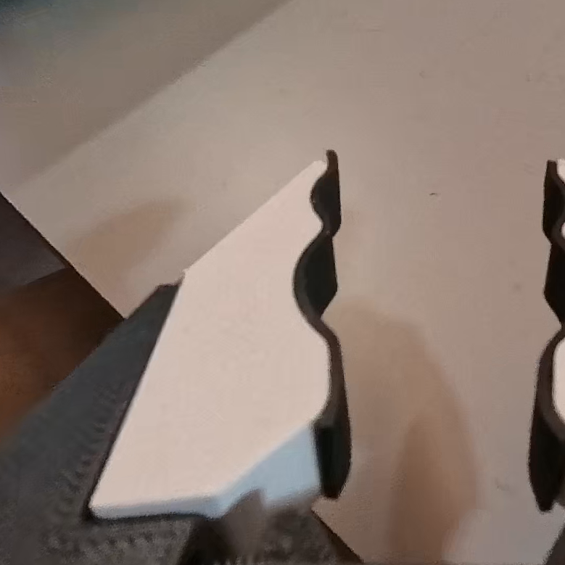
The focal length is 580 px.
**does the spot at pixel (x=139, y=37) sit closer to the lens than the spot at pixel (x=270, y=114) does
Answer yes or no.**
no

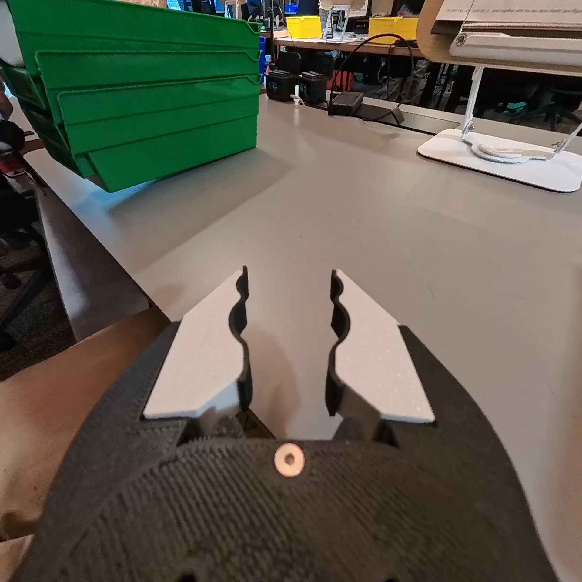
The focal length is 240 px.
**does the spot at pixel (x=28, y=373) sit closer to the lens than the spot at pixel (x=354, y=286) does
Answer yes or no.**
no

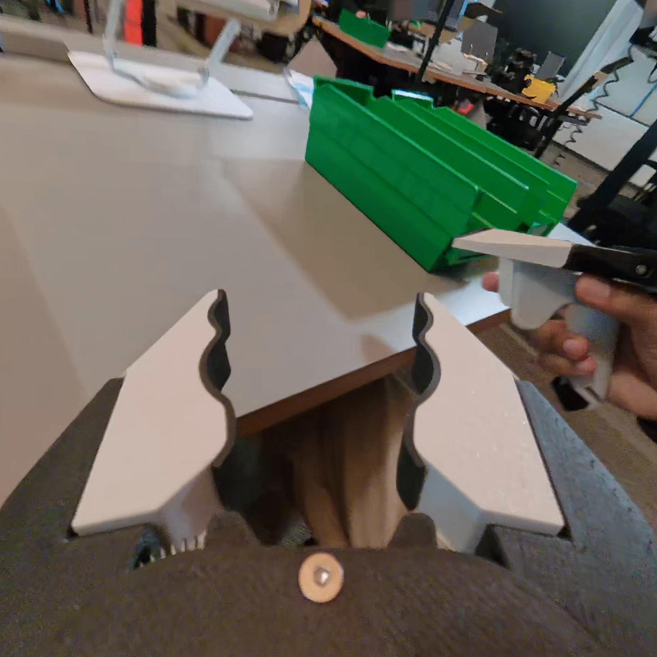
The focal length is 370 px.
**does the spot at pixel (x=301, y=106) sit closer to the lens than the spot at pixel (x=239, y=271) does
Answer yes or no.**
no

